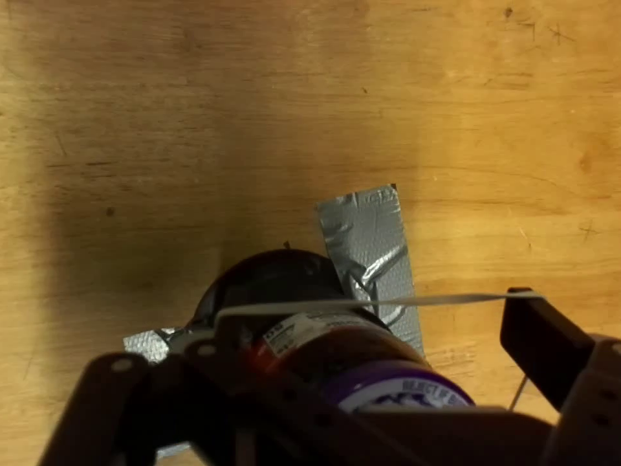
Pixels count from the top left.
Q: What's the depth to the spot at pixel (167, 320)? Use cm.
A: ~24.3 cm
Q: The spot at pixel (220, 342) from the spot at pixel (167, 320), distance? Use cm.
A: ~13.5 cm
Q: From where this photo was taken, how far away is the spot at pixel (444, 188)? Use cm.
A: ~27.5 cm
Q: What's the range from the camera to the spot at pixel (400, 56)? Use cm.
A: ~25.7 cm
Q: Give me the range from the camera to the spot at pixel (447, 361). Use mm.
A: ~291 mm
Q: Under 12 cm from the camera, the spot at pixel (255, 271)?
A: No
